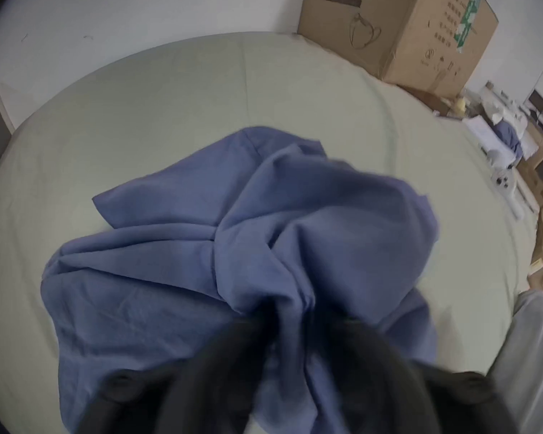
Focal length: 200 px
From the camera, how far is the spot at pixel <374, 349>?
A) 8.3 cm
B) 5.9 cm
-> B)
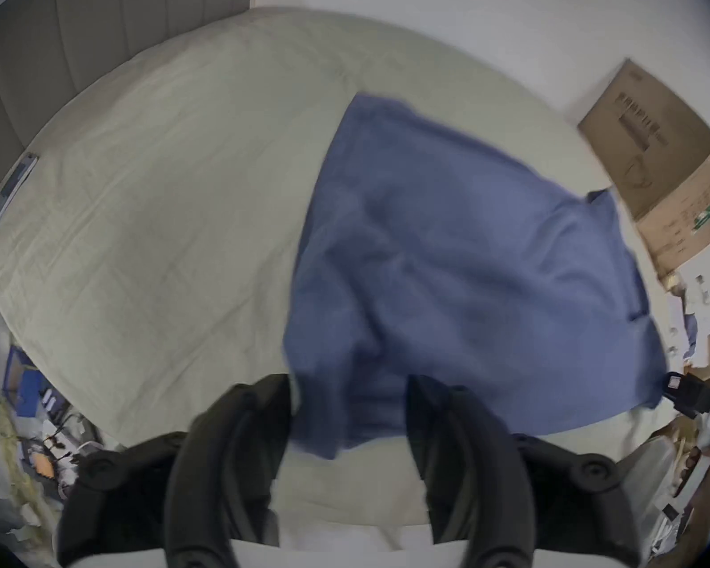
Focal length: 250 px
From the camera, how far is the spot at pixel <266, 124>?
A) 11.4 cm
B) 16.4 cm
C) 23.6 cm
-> C)
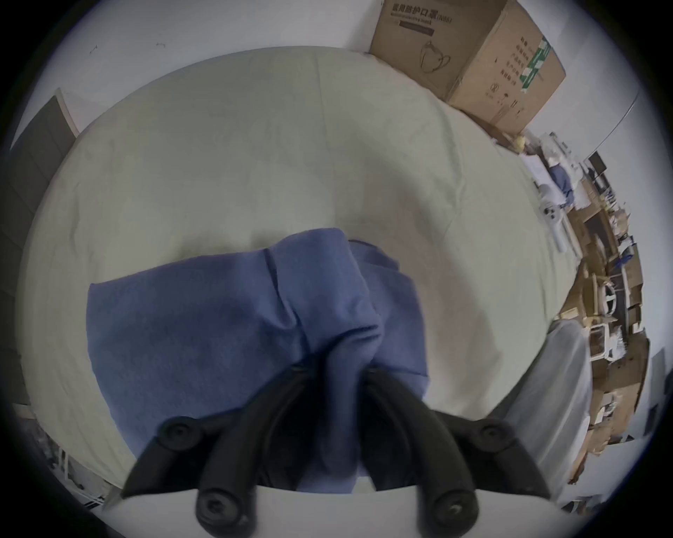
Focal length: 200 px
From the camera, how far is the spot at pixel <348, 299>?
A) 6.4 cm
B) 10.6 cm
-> B)
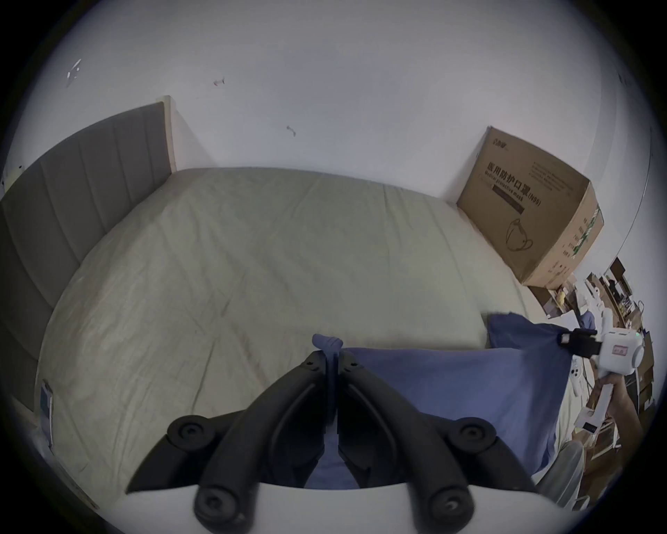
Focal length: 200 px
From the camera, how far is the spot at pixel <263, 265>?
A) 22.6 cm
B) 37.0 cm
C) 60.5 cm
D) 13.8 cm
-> B)
